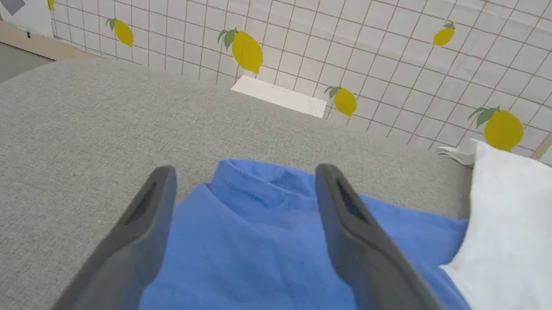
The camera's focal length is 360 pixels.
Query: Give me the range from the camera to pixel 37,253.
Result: 162 millimetres
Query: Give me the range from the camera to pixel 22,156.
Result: 211 millimetres
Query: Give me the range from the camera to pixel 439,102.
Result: 775 millimetres
